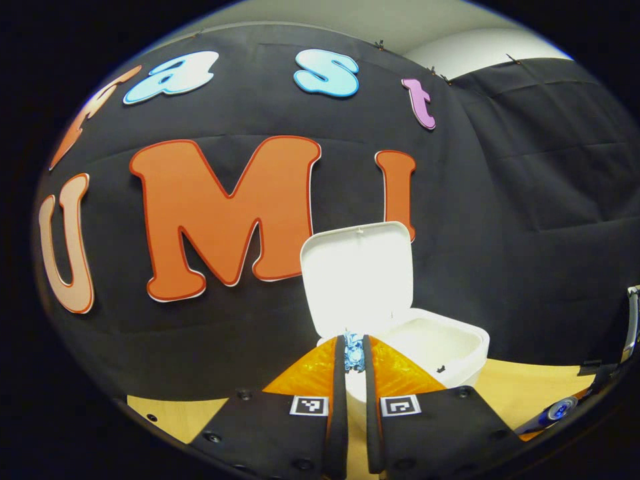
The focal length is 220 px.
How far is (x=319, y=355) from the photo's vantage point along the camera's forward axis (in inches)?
4.04

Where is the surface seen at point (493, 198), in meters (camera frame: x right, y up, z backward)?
(0.751, 0.220, -0.693)

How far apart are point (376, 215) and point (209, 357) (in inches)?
20.25

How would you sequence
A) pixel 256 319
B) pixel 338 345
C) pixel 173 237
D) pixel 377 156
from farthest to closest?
1. pixel 377 156
2. pixel 256 319
3. pixel 173 237
4. pixel 338 345

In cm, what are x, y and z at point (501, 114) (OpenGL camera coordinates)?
(80.6, 69.6, -54.3)

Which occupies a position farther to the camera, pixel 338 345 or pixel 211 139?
pixel 211 139

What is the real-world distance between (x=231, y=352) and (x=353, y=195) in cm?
45.3

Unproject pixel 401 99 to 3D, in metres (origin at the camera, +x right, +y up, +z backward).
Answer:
(0.242, 0.533, -0.523)

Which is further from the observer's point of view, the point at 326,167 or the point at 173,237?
the point at 326,167

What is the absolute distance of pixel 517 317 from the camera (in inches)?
23.26

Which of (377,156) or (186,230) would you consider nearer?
(186,230)

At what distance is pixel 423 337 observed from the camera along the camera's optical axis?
1.052 feet

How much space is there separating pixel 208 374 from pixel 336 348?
1.308 ft

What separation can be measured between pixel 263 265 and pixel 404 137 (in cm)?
56.0

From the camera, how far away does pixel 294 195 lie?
1.284 feet

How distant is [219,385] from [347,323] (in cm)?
33.6

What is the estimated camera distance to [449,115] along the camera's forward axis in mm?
637

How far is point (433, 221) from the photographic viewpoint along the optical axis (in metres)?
0.615

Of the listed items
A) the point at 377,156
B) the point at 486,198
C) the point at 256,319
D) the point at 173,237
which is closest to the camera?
the point at 173,237

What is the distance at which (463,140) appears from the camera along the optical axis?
25.93 inches

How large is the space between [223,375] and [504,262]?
109.7 cm

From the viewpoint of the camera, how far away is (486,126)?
63.0 centimetres

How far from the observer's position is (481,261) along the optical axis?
668 millimetres
